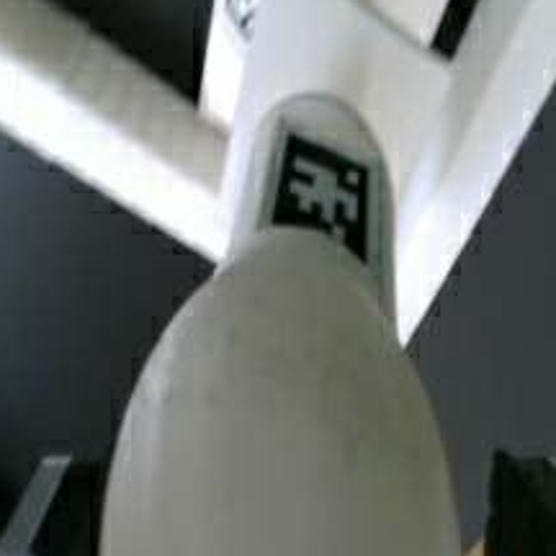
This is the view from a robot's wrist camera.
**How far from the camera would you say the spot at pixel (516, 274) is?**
~0.222 m

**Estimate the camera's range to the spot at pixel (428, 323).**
~0.241 m

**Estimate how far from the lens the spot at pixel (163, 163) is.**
~0.175 m

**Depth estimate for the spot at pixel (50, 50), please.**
~0.171 m

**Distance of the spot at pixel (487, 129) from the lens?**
~0.156 m

